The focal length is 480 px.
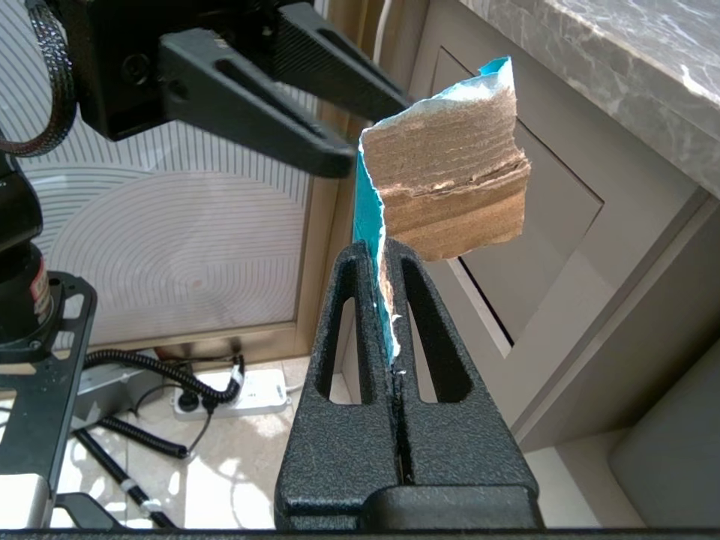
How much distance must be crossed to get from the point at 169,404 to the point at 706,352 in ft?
3.090

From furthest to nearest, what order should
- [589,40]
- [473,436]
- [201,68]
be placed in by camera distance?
1. [589,40]
2. [201,68]
3. [473,436]

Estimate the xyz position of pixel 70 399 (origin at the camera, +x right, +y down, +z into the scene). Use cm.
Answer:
(-27.4, 12.2, 44.0)

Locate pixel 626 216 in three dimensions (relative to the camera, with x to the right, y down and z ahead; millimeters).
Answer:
(194, -39, 360)

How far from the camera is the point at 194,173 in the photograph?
77.1 cm

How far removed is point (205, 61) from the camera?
15.7cm

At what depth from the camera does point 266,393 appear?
106.7cm

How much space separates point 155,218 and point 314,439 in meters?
0.816

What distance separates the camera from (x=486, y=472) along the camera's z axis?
7.1 cm

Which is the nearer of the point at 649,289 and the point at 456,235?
the point at 456,235

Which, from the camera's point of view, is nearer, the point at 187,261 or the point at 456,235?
the point at 456,235

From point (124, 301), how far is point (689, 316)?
2.899ft

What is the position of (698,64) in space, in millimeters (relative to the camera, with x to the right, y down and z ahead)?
(206, -125, 303)

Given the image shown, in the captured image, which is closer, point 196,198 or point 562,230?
point 562,230

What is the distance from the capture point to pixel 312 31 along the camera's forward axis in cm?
19.4

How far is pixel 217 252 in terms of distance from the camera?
0.901m

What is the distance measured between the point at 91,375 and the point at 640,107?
97.0 cm

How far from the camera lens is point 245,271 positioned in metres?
0.960

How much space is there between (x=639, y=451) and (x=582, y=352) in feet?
0.552

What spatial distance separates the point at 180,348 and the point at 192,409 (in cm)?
13.3

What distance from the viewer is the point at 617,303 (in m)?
0.385

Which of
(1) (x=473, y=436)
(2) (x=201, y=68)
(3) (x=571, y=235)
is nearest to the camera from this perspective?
(1) (x=473, y=436)

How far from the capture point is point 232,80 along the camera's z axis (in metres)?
0.160
